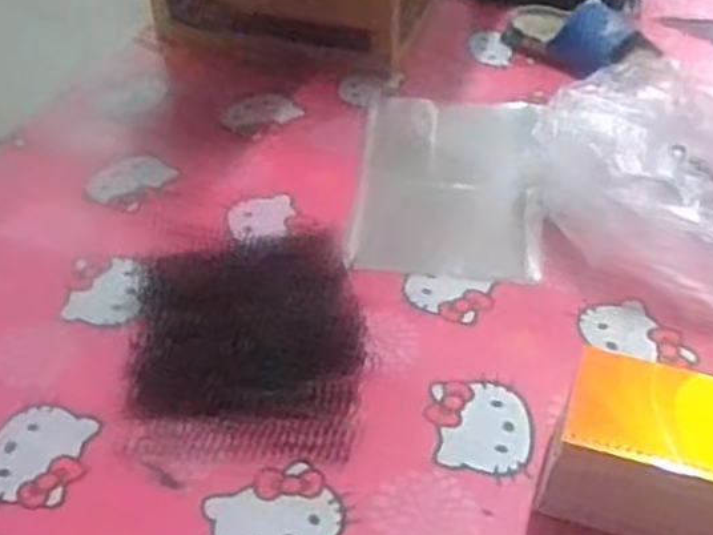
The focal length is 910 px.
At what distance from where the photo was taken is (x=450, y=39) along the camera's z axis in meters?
1.037

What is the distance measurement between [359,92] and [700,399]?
0.524 metres

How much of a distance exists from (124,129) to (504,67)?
41.2 centimetres

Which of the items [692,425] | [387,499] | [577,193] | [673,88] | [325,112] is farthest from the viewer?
[325,112]

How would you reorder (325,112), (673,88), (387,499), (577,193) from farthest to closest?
(325,112)
(673,88)
(577,193)
(387,499)

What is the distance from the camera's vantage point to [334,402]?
2.139ft

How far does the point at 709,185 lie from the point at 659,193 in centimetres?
5.1

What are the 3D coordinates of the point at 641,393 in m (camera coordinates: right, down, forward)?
(0.175, 0.077, 0.554)

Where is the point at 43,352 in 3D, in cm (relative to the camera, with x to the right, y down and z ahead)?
(-23.6, 6.4, 69.5)

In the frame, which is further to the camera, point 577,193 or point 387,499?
point 577,193

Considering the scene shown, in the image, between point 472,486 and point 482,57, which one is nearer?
point 472,486

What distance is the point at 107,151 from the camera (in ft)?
2.877

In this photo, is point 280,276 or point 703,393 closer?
point 703,393

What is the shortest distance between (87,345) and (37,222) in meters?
0.172

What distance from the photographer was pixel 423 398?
25.77 inches

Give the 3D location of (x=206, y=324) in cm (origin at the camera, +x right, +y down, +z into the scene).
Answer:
(-11.5, 4.3, 70.5)

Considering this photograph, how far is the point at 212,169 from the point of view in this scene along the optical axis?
0.864m

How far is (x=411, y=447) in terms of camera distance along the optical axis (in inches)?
24.58

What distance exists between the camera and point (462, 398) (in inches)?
25.78

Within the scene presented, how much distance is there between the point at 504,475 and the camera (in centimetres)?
60.7

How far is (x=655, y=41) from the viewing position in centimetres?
99.4

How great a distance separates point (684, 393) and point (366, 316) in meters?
0.250

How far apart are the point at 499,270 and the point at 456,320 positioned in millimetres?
70
